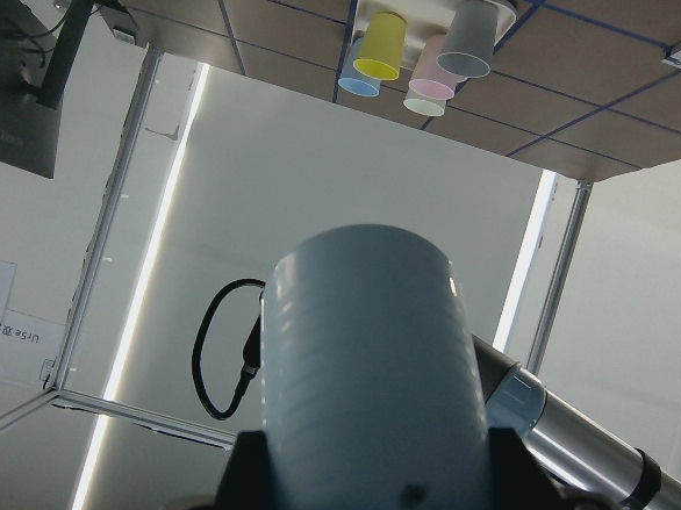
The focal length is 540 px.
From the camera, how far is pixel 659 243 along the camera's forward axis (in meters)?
2.64

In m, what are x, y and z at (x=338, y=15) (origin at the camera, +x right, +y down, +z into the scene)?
(-0.003, -0.404, 0.916)

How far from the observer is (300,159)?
8.434 ft

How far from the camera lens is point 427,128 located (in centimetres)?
141.1

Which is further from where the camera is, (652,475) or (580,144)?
(580,144)

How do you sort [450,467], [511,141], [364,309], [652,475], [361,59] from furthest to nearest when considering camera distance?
1. [511,141]
2. [361,59]
3. [652,475]
4. [364,309]
5. [450,467]

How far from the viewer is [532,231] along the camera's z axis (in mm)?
2654

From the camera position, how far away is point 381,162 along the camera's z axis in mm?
2598

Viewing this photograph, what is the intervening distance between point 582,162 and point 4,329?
2.48 m

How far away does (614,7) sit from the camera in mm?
680

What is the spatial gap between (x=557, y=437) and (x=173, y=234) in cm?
225.3

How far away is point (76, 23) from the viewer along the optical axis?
1.11 meters

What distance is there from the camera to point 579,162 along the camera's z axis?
4.325 ft

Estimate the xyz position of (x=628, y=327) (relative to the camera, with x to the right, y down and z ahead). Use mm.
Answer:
(1405, 352, 2646)

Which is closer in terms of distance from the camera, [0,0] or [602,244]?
[0,0]

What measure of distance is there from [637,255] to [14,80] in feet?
8.63

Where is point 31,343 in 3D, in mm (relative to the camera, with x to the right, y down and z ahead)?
(-1423, 408, 2473)

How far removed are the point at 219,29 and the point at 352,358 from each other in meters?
1.14

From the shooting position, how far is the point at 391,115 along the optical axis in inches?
54.03

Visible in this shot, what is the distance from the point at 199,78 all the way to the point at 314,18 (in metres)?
1.72

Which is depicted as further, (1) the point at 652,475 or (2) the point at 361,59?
(2) the point at 361,59

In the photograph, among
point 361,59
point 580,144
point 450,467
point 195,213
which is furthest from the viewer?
point 195,213

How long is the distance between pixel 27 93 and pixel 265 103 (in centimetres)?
148.0
